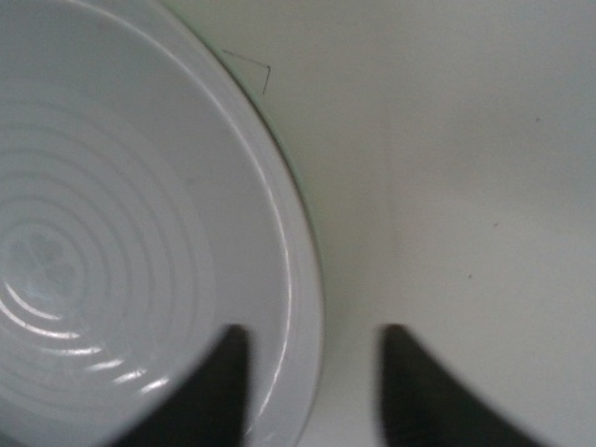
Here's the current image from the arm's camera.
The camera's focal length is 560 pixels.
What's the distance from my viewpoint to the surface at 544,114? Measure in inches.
Roughly 5.6 inches.
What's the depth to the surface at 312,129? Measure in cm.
Roughly 15.6 centimetres.
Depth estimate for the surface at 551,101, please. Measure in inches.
Roughly 5.5 inches.
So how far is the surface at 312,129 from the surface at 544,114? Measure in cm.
Roughly 5.9 centimetres.
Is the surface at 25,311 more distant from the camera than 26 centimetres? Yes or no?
No.
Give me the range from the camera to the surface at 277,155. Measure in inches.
Roughly 6.3 inches.
